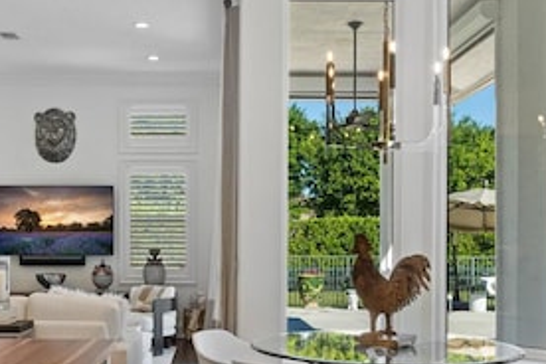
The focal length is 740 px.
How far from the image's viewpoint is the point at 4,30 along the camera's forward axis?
7.43 m

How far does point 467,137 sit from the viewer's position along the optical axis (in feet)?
15.8

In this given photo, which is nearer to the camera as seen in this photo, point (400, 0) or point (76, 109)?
point (400, 0)

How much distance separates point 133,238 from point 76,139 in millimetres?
1448

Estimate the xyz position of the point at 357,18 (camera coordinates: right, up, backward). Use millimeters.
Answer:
(547, 1071, -5074)

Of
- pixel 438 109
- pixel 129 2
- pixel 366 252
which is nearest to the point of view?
pixel 366 252

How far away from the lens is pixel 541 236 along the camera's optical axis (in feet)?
14.4

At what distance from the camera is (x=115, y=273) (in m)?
9.07

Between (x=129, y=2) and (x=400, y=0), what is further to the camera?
(x=129, y=2)

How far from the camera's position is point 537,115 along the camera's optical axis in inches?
176

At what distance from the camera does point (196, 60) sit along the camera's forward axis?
8734mm

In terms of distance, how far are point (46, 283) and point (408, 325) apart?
17.4 feet

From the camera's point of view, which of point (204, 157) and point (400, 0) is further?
point (204, 157)

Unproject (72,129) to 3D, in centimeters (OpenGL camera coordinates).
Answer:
(-254, 65, -927)

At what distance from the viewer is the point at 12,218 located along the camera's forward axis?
906 centimetres

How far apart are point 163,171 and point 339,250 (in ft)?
15.6

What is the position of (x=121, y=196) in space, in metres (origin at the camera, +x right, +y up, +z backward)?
(-1.91, -0.19, -9.21)

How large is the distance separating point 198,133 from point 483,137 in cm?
510

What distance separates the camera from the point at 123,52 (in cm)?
829

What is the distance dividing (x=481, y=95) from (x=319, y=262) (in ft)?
4.77

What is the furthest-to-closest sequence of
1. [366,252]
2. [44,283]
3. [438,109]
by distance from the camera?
1. [44,283]
2. [438,109]
3. [366,252]

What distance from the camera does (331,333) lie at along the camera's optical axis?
3.99 metres

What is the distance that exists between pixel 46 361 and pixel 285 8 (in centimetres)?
341
